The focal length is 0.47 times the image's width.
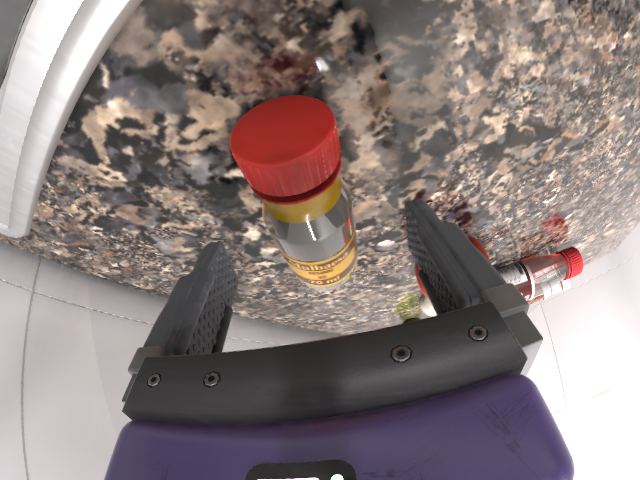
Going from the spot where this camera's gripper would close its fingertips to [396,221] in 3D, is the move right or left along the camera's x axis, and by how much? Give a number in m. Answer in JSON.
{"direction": "right", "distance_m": 0.055}

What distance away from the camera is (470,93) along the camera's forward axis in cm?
11.1

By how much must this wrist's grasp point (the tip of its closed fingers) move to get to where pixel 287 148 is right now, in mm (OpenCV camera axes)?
(-8, -30, -65)

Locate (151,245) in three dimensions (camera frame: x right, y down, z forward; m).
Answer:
(-0.117, 0.004, 0.184)

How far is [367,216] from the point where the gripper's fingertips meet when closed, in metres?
0.053

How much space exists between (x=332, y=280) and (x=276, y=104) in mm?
100

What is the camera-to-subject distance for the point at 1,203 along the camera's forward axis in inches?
4.25

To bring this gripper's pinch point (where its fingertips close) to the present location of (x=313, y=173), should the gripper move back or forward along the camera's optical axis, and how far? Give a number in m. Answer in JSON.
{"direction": "back", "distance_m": 0.059}

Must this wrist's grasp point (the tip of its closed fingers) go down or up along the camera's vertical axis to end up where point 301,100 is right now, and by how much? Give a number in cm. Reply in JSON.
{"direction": "up", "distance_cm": 5.2}

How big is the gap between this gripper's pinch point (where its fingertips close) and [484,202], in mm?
133

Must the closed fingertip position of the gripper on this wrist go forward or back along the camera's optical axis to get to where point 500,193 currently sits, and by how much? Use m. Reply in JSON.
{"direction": "forward", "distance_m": 0.034}

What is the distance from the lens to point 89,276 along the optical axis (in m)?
0.208

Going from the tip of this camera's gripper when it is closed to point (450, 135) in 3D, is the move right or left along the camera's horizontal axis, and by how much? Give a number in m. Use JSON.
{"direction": "right", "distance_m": 0.068}

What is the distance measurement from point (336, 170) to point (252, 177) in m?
0.031

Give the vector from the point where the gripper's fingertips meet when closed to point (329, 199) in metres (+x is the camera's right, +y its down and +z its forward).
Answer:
(0.006, -0.018, -0.038)

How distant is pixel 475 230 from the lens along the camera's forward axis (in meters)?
0.234

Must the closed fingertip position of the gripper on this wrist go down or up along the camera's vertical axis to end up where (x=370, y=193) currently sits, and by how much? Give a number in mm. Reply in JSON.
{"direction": "up", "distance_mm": 29}

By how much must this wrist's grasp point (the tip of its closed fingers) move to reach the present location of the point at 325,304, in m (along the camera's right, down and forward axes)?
(0.008, 0.075, 0.198)

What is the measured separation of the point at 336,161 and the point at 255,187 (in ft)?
0.097

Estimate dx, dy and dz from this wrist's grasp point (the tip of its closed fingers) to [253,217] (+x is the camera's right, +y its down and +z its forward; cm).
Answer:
(-3.8, -1.6, 2.2)
